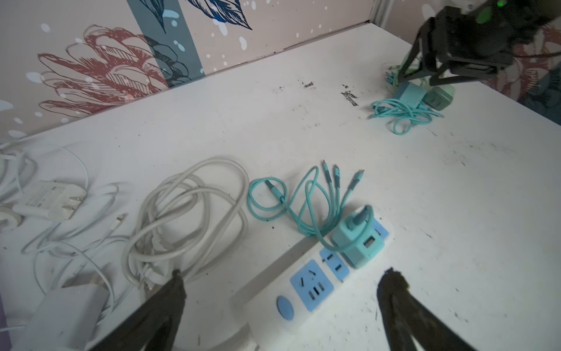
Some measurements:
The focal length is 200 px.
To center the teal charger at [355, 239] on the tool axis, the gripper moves 7.2 cm to the right and 4.8 cm down.
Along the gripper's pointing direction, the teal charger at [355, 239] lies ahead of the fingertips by 7.5 cm.
